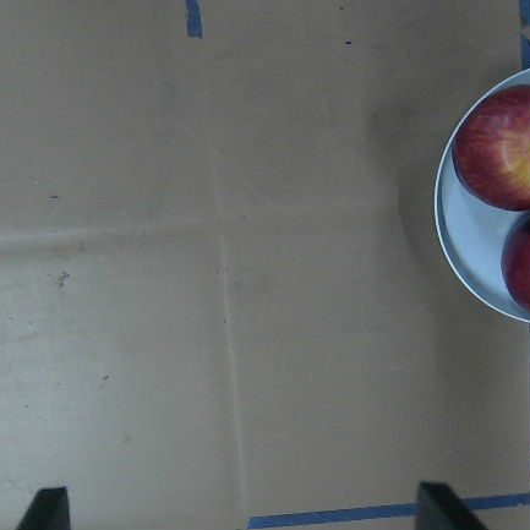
how far forward along the gripper's axis is the apple located at (519, 146) relative to the finger tips
Answer in a sentence. Along where the gripper points, the separation between its tips and the apple located at (519, 146) is 19.7 centimetres.
to point at the apple located at (519, 146) how must the gripper move in left right and up down
Answer in a sentence. The lateral and vertical move bringing the gripper in line with the apple located at (519, 146) is 18.0 centimetres right and 12.8 centimetres up.
